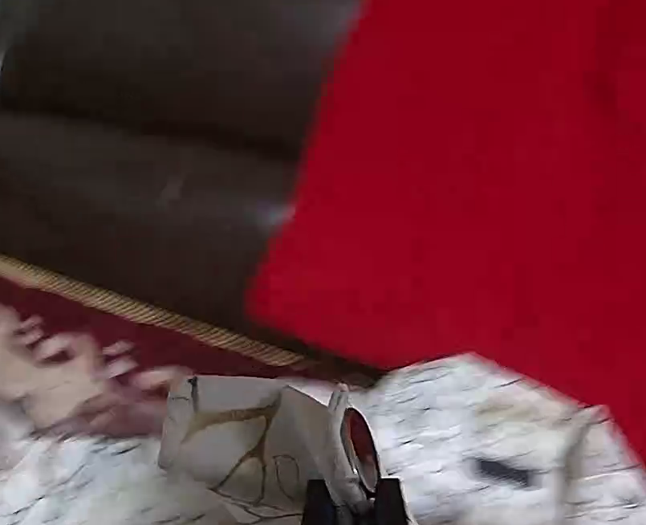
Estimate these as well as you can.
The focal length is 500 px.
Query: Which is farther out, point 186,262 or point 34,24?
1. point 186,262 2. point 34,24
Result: 2
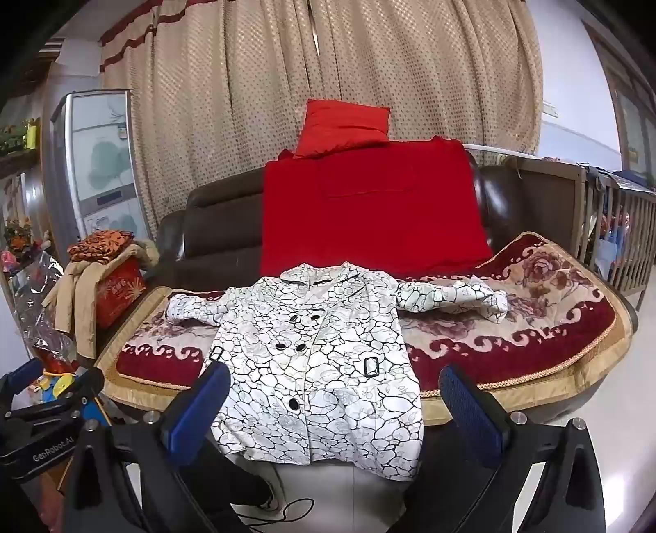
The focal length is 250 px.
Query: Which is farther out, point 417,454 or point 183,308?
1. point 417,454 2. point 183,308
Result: 2
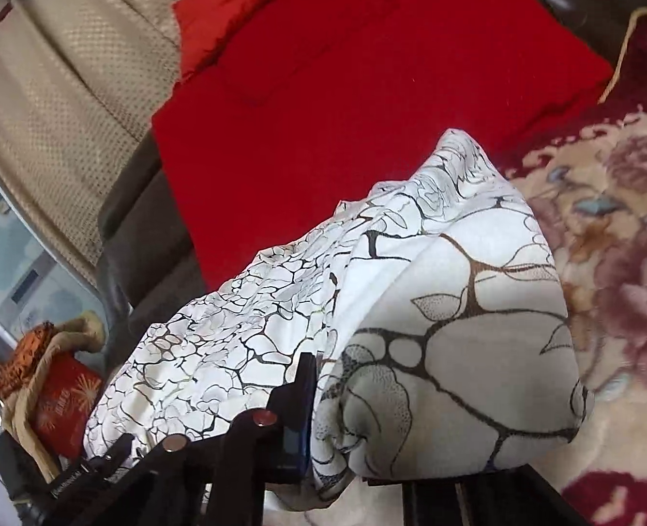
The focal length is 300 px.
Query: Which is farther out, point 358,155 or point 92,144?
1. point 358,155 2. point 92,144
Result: 2
